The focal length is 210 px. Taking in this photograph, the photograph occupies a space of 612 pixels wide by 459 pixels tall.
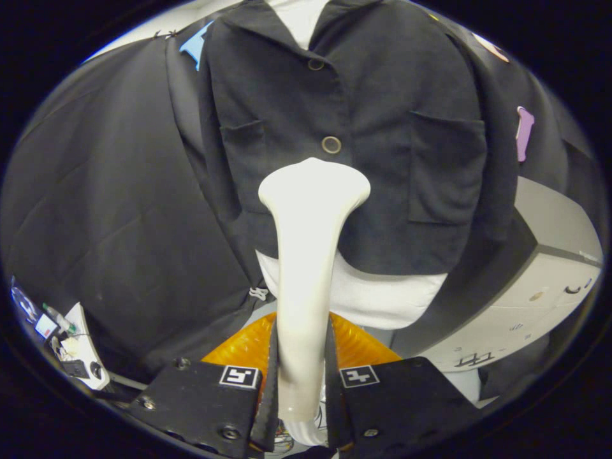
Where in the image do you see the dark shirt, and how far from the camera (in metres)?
(363,128), 0.188 metres

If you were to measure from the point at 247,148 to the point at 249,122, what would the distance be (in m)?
0.043

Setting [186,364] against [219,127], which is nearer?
[186,364]

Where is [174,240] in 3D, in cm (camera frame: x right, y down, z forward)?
(-62.3, 5.5, 82.7)

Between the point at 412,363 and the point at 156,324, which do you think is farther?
the point at 156,324

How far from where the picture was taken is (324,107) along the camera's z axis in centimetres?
19.0

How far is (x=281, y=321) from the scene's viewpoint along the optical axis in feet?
0.368

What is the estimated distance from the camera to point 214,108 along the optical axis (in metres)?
0.251

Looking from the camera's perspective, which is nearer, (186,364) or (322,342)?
(186,364)

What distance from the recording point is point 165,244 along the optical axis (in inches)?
31.23

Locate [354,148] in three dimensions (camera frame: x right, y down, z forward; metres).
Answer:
(0.053, -0.102, 0.205)

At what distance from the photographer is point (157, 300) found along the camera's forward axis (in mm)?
821

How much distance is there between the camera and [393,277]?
0.918 ft

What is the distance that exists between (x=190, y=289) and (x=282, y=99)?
3.809 ft

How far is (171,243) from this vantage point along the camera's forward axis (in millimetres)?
821

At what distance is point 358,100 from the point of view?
172mm

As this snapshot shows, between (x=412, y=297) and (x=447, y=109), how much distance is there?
0.310 m

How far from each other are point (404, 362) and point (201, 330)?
4.906 feet
